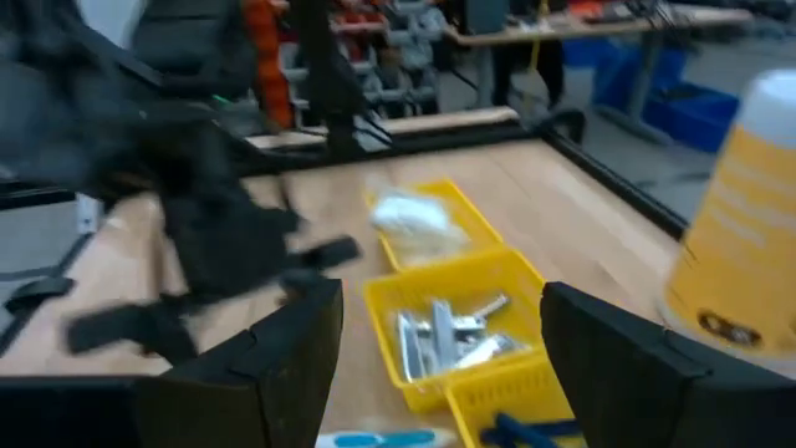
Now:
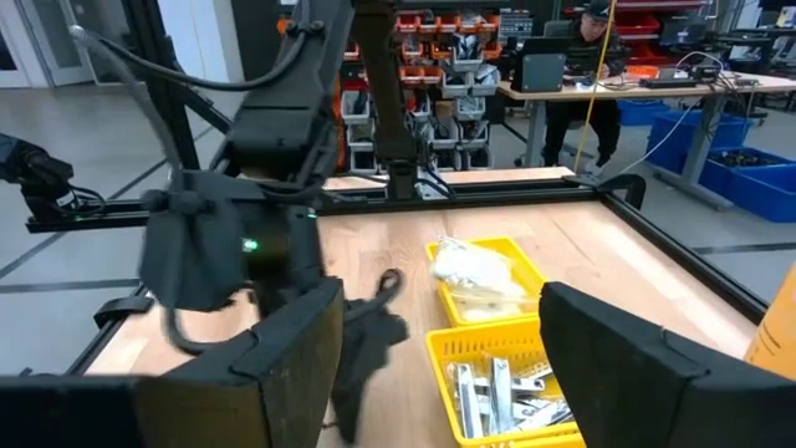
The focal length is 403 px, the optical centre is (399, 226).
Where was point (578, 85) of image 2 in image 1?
[523, 25]
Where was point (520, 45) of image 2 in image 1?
out of view
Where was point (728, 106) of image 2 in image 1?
[666, 41]
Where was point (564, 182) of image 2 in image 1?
[506, 122]
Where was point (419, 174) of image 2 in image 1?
[358, 124]
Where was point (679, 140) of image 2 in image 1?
[621, 77]
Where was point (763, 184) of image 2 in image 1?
[697, 117]
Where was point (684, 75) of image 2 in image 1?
[624, 9]
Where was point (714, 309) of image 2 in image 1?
[646, 234]
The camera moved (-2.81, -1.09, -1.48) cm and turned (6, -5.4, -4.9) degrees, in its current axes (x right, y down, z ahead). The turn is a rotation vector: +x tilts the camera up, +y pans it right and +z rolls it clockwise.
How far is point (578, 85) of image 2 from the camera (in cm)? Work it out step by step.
Match in image 1: (523, 25)
Lens distortion: small
Corrected for the turn = (523, 25) rotated by (-6, 5.4, 4.9) degrees = (574, 82)
Disparity in x = 574 − 578 = -4 px, too small to triangulate
Estimated depth ≈ 225.8 cm
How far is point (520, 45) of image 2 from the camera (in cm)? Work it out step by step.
Match in image 1: out of view, so can't triangulate
Estimated depth ≈ 211.7 cm
